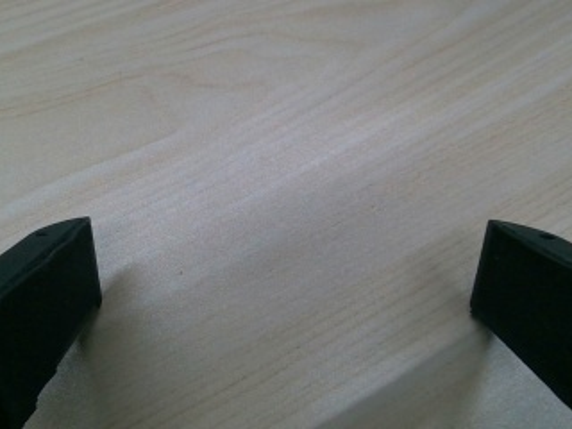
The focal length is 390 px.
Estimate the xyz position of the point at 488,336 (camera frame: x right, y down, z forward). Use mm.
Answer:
(49, 30, 100)

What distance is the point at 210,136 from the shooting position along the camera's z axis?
0.119 meters

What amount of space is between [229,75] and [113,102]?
0.130ft

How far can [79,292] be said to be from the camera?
7.5 centimetres

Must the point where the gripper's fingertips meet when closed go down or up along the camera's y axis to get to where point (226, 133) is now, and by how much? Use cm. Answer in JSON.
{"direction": "up", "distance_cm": 3.2}

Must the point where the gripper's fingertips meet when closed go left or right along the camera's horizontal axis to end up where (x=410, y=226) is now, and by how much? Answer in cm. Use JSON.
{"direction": "right", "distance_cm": 3.5}

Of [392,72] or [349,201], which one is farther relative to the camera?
[392,72]

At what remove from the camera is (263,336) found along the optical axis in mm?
95

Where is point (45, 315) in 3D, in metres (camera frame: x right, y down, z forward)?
(-0.043, 0.018, 0.064)

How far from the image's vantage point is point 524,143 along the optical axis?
12.7 centimetres

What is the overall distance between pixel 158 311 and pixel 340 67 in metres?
0.100

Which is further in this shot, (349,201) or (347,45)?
(347,45)

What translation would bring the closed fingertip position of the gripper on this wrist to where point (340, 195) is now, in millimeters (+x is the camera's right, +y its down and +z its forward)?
(16, -12, 1)

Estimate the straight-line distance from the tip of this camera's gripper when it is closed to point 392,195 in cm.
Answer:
3.3

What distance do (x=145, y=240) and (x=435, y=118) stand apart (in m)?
0.097

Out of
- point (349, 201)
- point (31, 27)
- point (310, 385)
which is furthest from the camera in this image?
point (31, 27)

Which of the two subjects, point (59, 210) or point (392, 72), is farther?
point (392, 72)

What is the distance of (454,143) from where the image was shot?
12.5 centimetres

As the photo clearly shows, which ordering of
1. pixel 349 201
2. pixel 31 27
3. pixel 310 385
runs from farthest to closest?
1. pixel 31 27
2. pixel 349 201
3. pixel 310 385

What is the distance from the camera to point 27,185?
10.7 centimetres

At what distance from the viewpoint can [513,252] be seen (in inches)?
3.15

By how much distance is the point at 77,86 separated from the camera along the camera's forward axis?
0.405 ft

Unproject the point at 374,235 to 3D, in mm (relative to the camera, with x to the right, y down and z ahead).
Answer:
(24, 6, 109)

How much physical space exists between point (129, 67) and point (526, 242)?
0.410 feet

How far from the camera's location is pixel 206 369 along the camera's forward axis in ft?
0.297

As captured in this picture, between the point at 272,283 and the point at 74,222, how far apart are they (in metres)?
0.050

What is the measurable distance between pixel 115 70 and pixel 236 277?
8.5 cm
